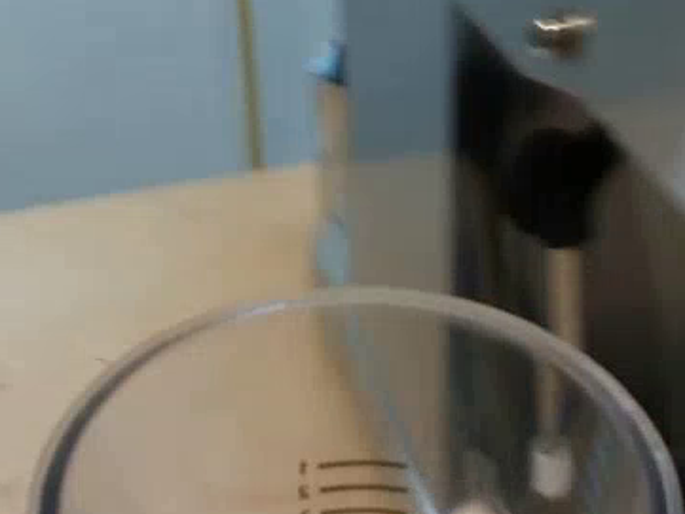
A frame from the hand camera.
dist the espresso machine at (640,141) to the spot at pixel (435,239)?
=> roughly 12.2 centimeters
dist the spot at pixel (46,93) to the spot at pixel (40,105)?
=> roughly 1.1 centimeters
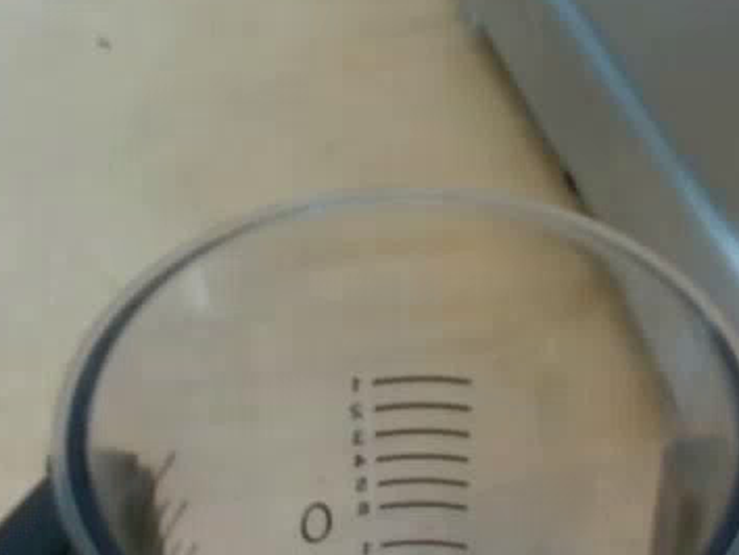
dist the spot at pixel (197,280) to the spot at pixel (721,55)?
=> roughly 12.6 centimeters
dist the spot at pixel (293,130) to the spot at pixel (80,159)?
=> roughly 5.2 centimeters
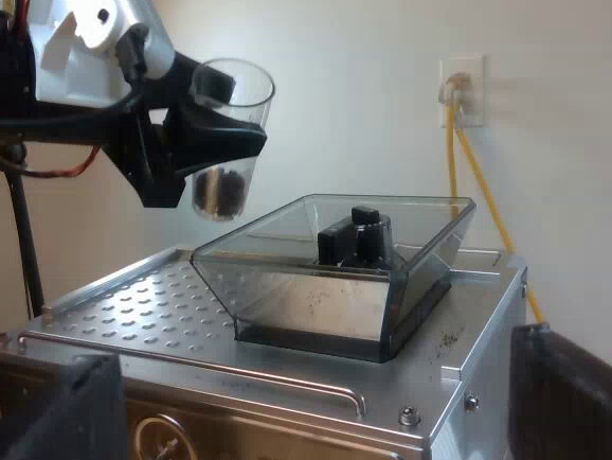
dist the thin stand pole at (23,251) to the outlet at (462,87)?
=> roughly 91.5 centimeters
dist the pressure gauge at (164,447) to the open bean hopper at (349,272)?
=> roughly 13.9 centimeters
